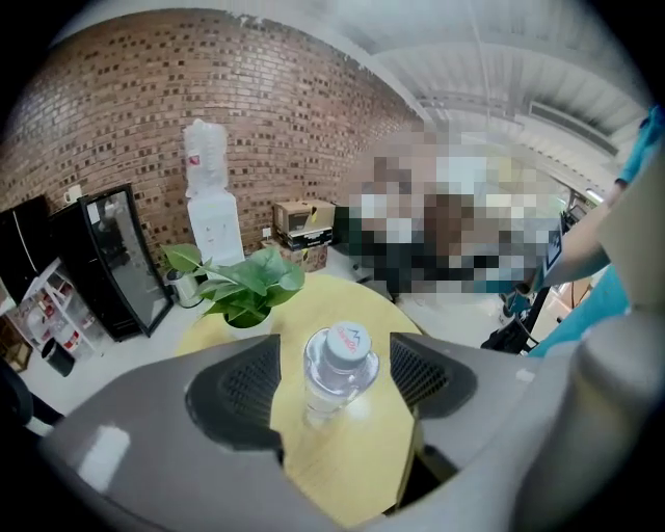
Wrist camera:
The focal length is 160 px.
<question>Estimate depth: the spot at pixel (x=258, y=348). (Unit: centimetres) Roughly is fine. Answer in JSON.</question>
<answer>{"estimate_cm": 6}</answer>
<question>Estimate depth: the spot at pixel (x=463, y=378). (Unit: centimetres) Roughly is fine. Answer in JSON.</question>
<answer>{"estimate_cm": 3}</answer>
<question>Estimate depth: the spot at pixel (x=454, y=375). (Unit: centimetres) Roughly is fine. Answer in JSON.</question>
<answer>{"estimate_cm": 4}</answer>
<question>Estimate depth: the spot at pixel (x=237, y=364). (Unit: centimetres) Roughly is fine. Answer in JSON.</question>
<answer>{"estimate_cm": 5}</answer>
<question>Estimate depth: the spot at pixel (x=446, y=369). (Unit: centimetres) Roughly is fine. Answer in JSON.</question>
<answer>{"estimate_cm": 4}</answer>
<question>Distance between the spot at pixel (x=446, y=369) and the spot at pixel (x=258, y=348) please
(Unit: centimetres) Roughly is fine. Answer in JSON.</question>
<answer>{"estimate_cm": 7}</answer>
